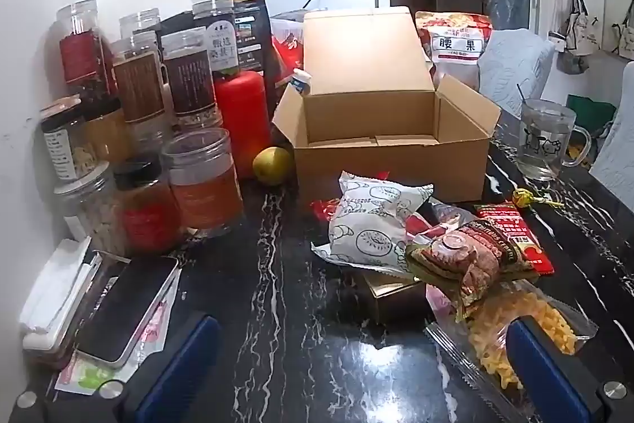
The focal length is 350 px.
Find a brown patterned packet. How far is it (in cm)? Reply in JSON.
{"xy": [474, 261], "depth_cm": 23.5}
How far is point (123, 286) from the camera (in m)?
0.298
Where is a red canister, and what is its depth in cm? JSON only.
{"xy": [242, 114], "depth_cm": 45.2}
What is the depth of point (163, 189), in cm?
34.4
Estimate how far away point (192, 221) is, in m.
0.374
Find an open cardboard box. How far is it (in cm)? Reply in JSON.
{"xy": [389, 148], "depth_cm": 38.0}
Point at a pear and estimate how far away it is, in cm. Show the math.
Location: (273, 166)
Endpoints: (273, 146), (273, 186)
Span in the image = 186 − 146 = 40 px
Real span ≈ 5.5 cm
Depth = focal length × real span ÷ span in the image = 350 × 5.5 ÷ 40 = 48.1 cm
